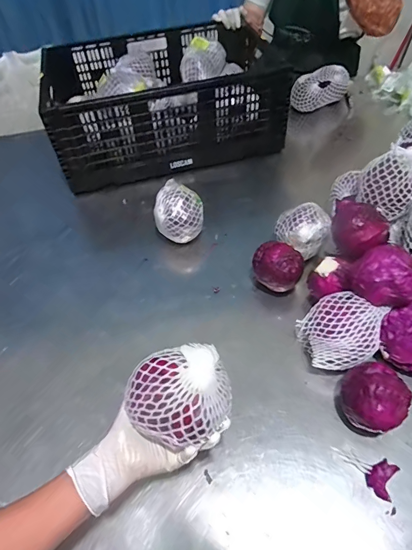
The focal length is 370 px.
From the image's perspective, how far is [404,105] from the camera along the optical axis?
1.08 meters

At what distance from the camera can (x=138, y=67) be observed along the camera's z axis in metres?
0.94

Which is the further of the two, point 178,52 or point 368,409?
point 178,52

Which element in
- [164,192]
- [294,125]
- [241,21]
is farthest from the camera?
[294,125]

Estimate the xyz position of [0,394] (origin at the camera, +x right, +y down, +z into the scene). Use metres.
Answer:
(-0.352, 0.205, 0.630)

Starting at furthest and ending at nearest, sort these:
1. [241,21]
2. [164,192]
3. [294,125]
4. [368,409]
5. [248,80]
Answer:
[294,125]
[241,21]
[248,80]
[164,192]
[368,409]

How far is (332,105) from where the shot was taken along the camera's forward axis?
113.2 centimetres

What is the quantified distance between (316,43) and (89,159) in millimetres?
906

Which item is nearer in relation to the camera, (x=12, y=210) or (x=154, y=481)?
(x=154, y=481)

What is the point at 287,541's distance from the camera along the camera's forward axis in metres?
0.47

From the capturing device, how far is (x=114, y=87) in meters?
0.87

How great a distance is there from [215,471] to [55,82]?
1.00m

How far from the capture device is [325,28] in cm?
122.4

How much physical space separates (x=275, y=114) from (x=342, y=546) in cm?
88.4

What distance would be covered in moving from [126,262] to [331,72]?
812 millimetres

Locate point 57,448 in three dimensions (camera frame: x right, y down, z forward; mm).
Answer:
(-229, 269, 569)

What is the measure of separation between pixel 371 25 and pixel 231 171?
59.7 centimetres

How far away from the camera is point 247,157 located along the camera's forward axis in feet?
3.25

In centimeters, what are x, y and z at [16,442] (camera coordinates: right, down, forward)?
(-29.9, 26.4, 57.9)

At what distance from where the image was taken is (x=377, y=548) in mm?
456

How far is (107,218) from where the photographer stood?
0.91 m

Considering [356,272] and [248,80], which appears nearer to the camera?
[356,272]

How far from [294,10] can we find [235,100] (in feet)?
1.98
